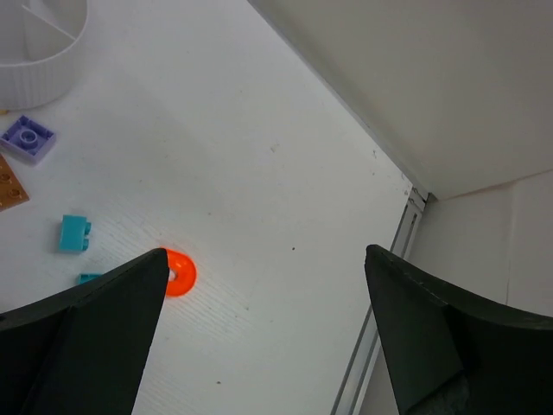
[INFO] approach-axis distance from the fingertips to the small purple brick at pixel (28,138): 18.0 cm.
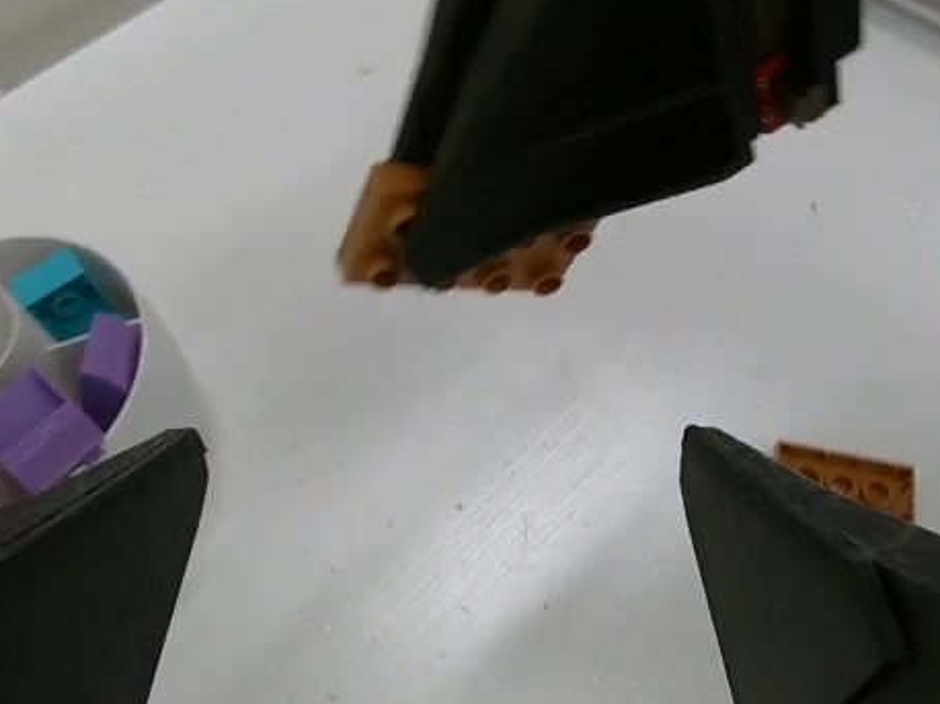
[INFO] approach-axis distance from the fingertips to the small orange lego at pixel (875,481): 11.1 cm.
